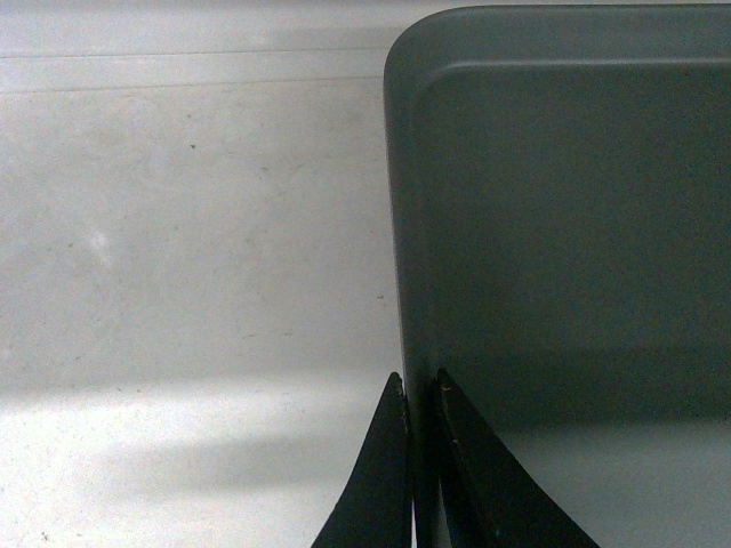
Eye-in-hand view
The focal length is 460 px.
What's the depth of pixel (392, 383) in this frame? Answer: 0.092 m
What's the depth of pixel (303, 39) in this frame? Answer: 0.291 m
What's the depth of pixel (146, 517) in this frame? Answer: 0.158 m
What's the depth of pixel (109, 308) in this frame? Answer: 0.221 m
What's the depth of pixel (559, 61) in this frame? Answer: 0.158 m
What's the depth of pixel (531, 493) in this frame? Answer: 0.066 m
